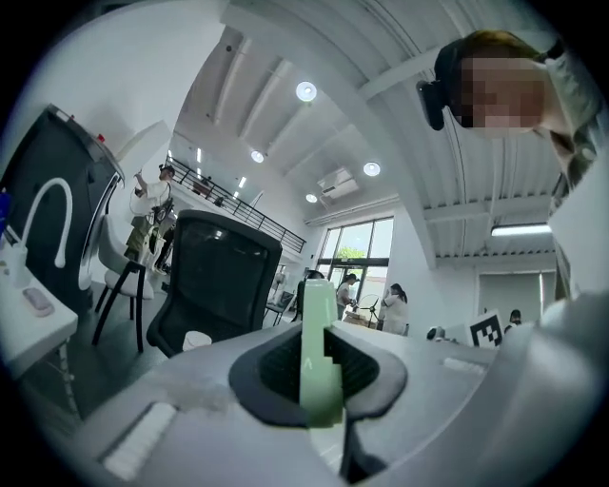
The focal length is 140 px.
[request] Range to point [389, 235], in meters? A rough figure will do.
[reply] About 4.13 meters.
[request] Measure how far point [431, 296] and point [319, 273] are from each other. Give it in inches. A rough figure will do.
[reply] About 113 inches.
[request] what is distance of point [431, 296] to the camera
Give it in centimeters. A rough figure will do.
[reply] About 246 centimeters.
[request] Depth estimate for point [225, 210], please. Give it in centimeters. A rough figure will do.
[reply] About 461 centimeters.
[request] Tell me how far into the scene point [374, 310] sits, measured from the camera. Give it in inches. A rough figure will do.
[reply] About 131 inches.
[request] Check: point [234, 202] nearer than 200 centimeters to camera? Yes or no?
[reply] No.
